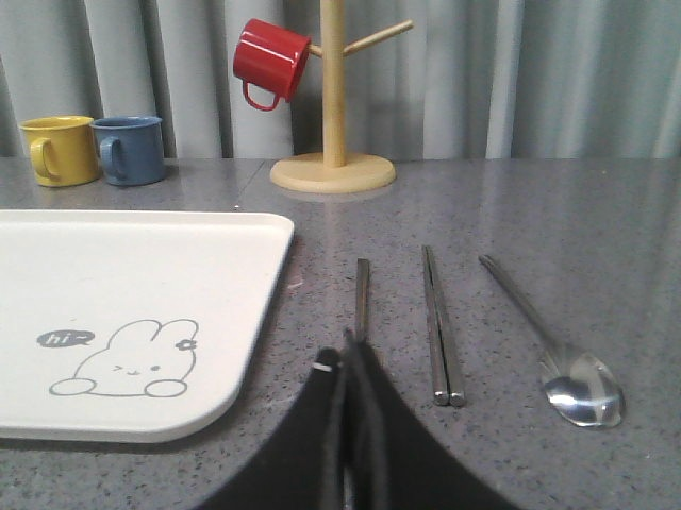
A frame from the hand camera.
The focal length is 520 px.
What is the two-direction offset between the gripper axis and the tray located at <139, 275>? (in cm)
left: 14.5 centimetres / down: 8.3 centimetres
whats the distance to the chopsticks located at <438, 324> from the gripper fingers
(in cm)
around 20.4 centimetres
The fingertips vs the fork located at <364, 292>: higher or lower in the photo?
lower
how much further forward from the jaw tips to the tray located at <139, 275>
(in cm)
around 24.4 centimetres
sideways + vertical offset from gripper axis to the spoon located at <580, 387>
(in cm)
right: 11.4 centimetres / down: 8.5 centimetres
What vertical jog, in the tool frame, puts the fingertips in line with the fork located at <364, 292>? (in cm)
down: 8.2 centimetres
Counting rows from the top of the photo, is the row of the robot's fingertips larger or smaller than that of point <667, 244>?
larger
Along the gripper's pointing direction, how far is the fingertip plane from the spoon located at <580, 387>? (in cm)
around 11.8 centimetres
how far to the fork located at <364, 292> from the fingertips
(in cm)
around 23.2 centimetres
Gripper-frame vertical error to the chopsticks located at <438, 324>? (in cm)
down: 8.4 centimetres
